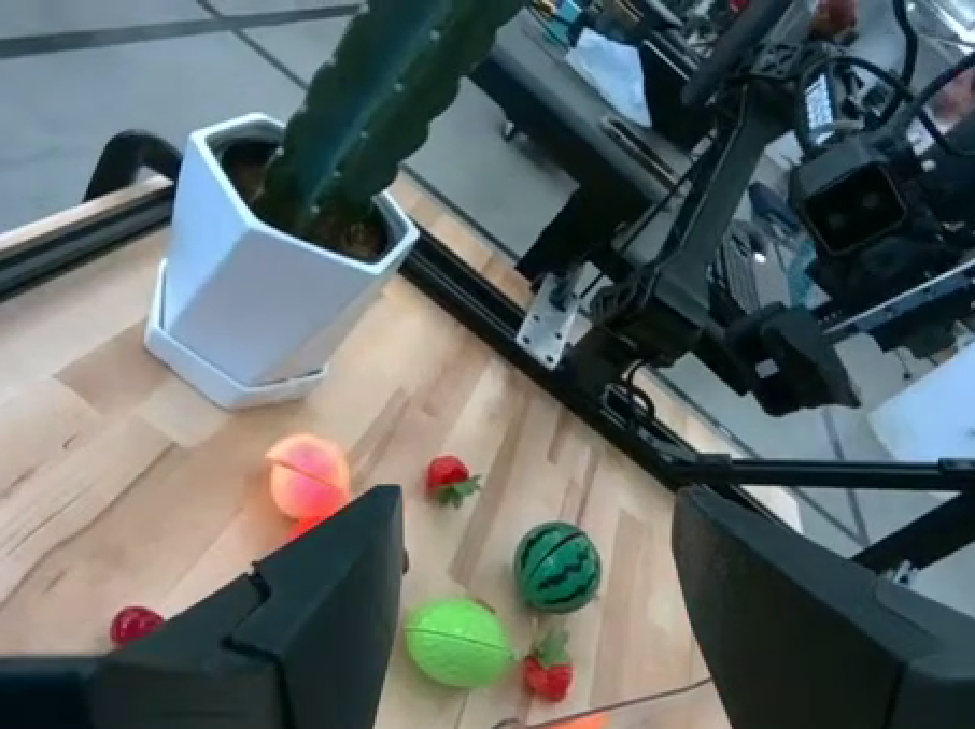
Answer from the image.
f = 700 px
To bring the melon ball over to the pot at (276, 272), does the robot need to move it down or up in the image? up
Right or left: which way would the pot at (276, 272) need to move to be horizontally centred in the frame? right
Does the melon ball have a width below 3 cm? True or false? False
